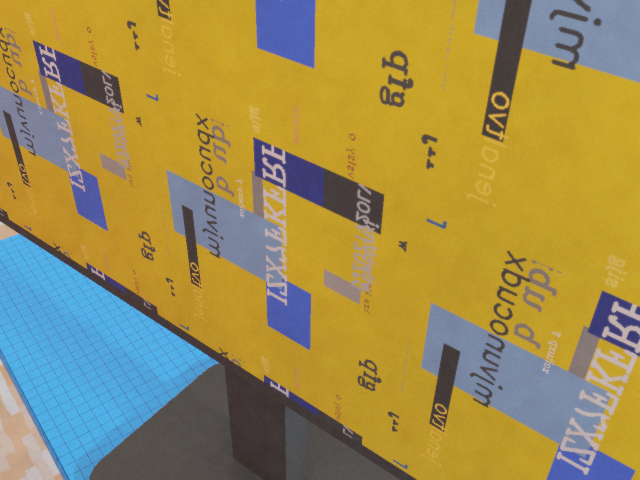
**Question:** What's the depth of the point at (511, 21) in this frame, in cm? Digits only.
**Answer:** 24.7

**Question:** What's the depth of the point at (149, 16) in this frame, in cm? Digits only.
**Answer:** 36.3

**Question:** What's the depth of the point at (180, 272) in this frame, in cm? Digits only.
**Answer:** 47.1

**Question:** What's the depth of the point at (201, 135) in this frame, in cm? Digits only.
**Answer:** 38.5

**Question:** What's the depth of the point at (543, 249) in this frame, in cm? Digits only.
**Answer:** 28.6

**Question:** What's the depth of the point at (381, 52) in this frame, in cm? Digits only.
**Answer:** 28.7

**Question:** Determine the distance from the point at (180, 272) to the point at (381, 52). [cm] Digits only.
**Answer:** 23.5

